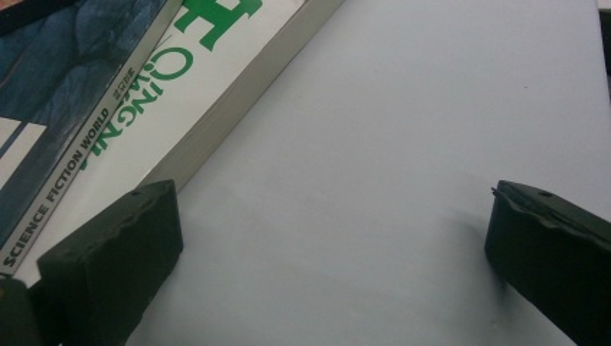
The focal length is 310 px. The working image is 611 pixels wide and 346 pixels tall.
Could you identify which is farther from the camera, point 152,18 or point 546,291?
point 152,18

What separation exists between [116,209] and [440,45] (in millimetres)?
138

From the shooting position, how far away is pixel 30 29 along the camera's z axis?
0.102 metres

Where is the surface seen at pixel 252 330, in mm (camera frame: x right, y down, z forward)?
(-14, 43, 85)

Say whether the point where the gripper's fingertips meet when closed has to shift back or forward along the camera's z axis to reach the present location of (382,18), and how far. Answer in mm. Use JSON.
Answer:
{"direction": "forward", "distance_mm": 33}

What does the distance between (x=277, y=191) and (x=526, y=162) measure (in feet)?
0.292

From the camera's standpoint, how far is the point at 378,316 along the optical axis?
8.7 cm

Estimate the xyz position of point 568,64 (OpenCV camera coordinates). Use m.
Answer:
(0.113, -0.047, 0.133)

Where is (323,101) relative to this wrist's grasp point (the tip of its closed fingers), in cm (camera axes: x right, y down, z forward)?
(-0.1, -3.6, 1.0)

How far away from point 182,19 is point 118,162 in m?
0.060

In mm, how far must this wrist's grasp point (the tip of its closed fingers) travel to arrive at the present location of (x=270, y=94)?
47

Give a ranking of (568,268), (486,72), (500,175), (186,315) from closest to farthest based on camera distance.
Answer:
(568,268) → (186,315) → (500,175) → (486,72)

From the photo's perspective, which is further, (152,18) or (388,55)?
(388,55)

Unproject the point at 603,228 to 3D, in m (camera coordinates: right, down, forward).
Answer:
(0.060, 0.011, 0.062)

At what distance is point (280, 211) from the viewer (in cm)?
10.1

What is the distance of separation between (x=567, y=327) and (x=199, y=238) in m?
0.094

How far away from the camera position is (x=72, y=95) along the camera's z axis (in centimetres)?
9.1

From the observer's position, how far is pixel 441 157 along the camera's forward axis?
0.365 feet

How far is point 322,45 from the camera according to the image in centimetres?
13.6

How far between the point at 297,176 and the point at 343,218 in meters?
0.021

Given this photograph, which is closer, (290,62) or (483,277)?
(483,277)

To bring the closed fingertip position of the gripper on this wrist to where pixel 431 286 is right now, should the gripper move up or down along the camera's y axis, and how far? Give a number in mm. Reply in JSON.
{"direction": "down", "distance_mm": 25}

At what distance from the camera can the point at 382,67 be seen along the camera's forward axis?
0.131 meters

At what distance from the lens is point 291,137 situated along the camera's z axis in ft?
0.375

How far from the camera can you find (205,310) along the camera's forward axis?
0.287 ft

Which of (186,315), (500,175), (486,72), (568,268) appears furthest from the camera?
(486,72)

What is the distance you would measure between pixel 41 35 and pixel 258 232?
0.095 m
